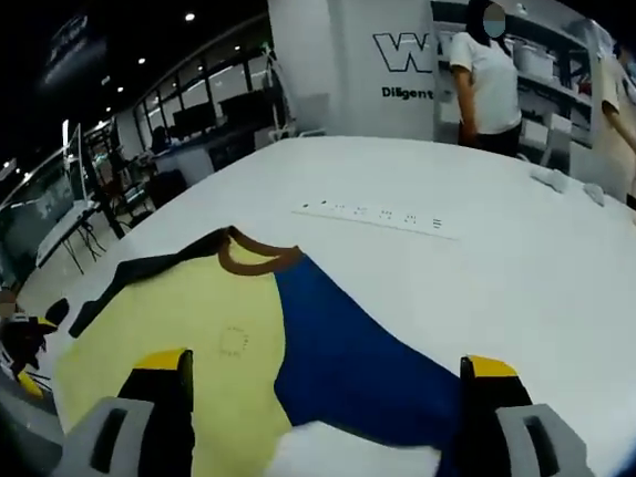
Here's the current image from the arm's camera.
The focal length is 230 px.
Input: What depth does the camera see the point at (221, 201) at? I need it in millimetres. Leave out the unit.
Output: 523
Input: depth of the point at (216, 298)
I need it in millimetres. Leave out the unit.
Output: 261
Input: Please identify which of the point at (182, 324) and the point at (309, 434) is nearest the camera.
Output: point at (309, 434)
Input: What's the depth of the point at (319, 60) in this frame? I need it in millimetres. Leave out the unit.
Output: 1819
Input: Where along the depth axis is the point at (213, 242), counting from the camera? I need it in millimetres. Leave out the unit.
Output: 351
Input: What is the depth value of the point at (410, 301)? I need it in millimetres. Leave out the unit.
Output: 227
